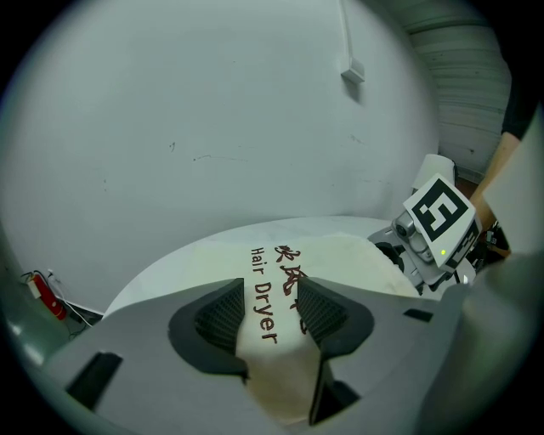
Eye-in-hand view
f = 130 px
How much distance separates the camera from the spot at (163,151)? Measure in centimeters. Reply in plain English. Approximately 23.4cm.
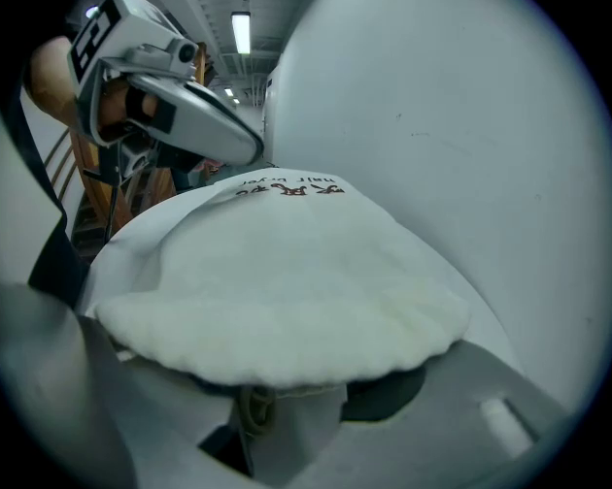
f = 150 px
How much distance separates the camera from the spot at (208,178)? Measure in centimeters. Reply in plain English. Approximately 206.3cm.
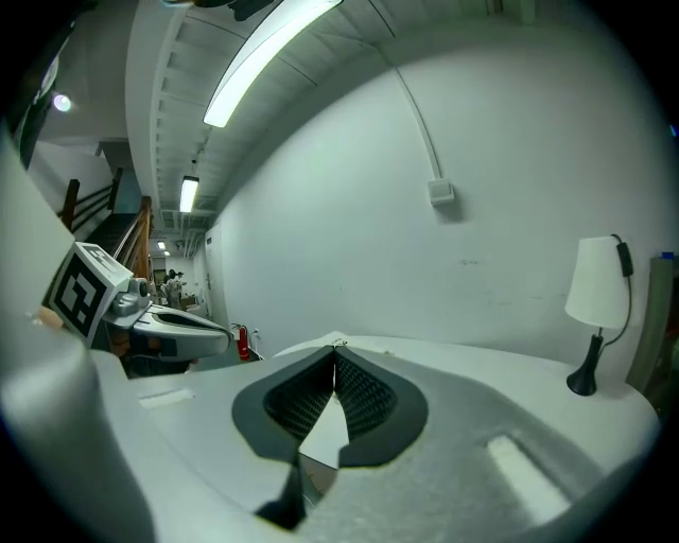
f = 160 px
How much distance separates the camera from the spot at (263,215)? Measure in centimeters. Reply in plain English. Approximately 129.5cm.
